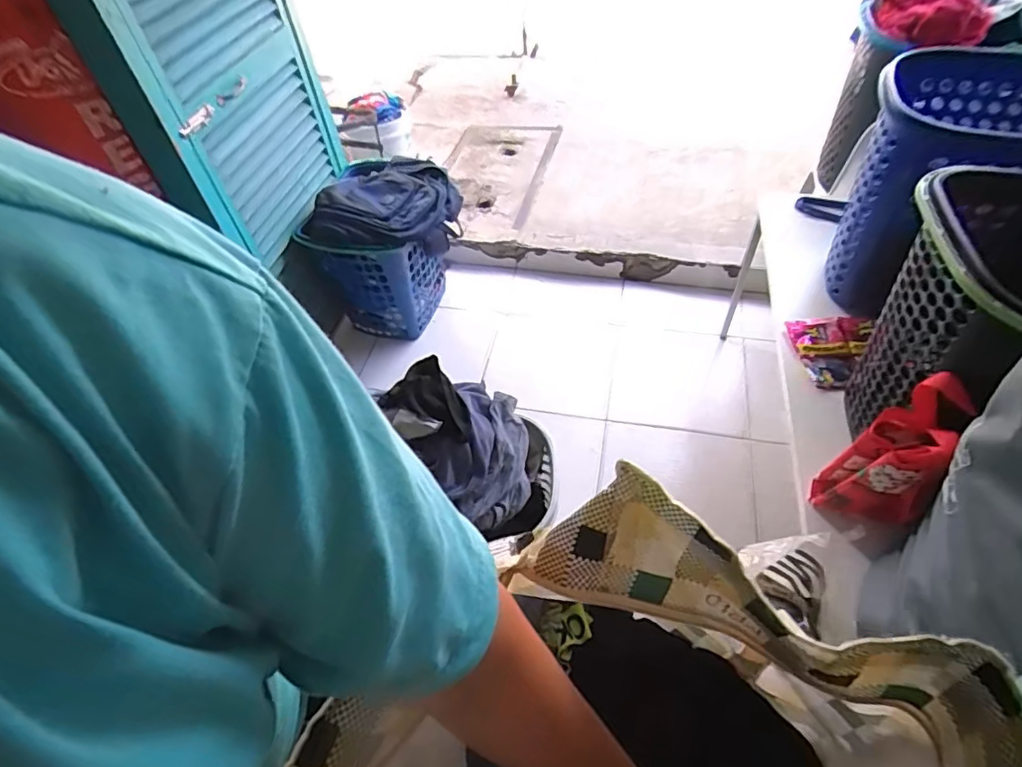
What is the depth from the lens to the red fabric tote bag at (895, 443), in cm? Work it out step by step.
Opposite edges: (820, 511), (956, 377)
Physical size across the line of sight ≈ 25.4 cm
Size in pixels = √((956 - 820)² + (511 - 377)²) = 191 px
Focal length ≈ 550 px
Depth = focal length · physical size / size in pixels = 550 · 25.4 / 191 = 73.1 cm
